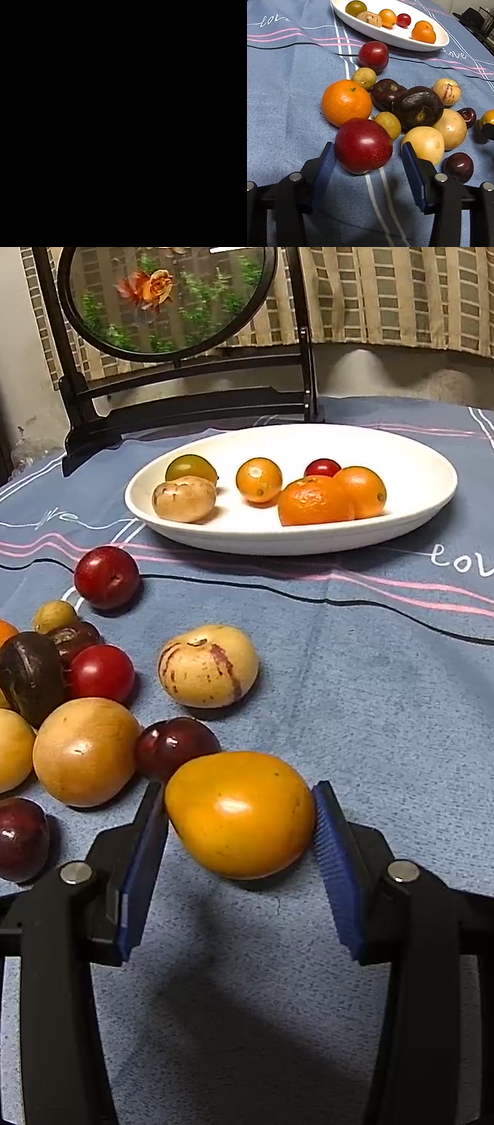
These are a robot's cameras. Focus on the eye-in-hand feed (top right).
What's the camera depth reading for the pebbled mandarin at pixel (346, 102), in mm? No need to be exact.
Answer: The depth of the pebbled mandarin at pixel (346, 102) is 129 mm.
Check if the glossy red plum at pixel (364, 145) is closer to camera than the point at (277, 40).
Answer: Yes.
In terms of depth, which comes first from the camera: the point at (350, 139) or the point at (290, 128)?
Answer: Measured from the camera, the closer of the point at (350, 139) and the point at (290, 128) is the point at (350, 139).
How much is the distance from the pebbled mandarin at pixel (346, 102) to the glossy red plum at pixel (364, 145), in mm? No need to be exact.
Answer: The Euclidean distance from the pebbled mandarin at pixel (346, 102) to the glossy red plum at pixel (364, 145) measures 40 mm.
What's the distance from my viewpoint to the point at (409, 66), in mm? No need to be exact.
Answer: The point at (409, 66) has a depth from the camera of 233 mm.
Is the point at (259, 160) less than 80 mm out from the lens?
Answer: No.
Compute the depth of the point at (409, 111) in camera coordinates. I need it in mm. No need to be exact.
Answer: The image puts the point at (409, 111) at a depth of 142 mm.
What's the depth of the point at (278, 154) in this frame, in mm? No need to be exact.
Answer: The camera sees the point at (278, 154) at a depth of 115 mm.
